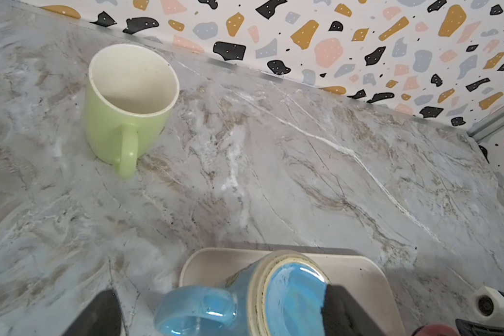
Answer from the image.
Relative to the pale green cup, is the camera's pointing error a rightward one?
Yes
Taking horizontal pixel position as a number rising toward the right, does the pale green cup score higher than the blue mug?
No
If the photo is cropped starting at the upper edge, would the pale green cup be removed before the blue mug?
Yes
